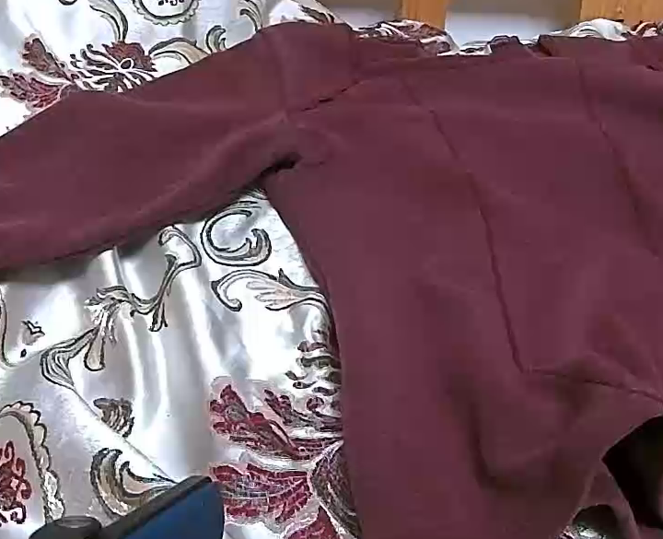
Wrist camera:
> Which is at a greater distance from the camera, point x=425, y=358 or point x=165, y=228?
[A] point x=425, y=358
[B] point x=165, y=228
[B] point x=165, y=228
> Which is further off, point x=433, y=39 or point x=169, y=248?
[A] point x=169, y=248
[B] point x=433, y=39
[B] point x=433, y=39
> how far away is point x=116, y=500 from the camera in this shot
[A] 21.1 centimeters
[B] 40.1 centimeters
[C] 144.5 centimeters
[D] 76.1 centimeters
[A] 21.1 centimeters
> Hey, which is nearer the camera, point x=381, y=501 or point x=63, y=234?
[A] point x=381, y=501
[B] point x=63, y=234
[A] point x=381, y=501
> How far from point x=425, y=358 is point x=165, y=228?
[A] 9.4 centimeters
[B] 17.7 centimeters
[B] 17.7 centimeters
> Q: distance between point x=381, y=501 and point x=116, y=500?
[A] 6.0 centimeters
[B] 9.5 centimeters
[B] 9.5 centimeters
